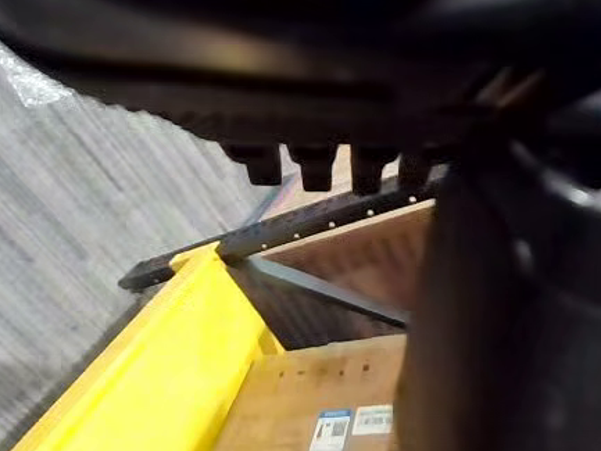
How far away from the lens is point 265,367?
549 millimetres

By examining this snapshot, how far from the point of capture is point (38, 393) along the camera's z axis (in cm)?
59.6

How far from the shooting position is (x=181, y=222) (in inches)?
32.45

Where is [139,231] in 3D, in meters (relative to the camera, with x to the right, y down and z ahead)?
(-0.282, 0.010, 0.758)

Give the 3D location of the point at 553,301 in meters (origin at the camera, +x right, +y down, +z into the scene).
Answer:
(0.029, 0.009, 0.044)

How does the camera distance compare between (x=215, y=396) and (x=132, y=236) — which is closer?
(x=215, y=396)

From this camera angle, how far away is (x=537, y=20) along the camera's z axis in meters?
0.042

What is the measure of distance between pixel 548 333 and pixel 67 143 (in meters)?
0.767

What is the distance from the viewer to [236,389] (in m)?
0.542

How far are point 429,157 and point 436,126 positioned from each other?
0.017 m

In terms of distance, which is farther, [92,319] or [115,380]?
[92,319]

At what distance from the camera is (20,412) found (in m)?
0.575

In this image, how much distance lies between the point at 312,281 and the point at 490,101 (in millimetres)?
531

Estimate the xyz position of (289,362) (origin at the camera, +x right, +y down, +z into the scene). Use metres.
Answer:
(-0.014, 0.176, 0.530)

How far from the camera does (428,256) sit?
2.42 inches

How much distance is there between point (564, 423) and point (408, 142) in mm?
44

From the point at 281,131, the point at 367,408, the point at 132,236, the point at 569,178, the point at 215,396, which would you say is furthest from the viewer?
the point at 132,236

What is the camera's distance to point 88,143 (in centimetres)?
71.3

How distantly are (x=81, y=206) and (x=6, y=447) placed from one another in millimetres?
339

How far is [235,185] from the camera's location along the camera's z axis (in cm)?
95.4

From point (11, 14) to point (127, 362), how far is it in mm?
450

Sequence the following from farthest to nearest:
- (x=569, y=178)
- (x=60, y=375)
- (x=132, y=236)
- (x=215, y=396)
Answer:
(x=132, y=236)
(x=60, y=375)
(x=215, y=396)
(x=569, y=178)

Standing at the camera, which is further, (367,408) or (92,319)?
(92,319)
